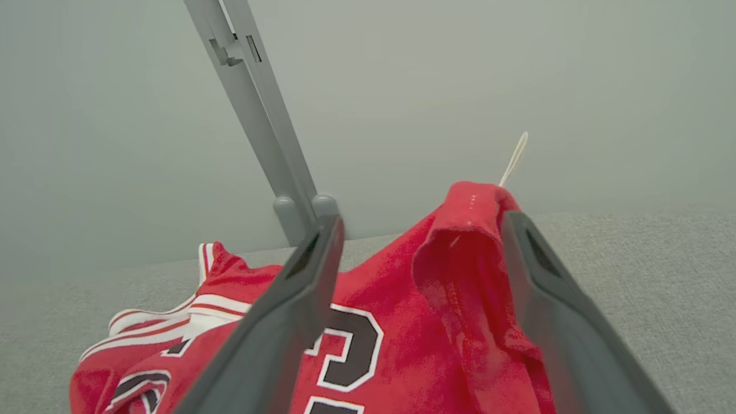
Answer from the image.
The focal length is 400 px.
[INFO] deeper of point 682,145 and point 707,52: point 682,145
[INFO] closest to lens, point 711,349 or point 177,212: point 711,349
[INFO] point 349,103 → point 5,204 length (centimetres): 66.7
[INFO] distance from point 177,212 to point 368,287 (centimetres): 60.3
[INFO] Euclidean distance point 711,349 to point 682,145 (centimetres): 47.9
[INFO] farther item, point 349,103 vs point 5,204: point 5,204
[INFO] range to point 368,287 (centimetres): 25.4
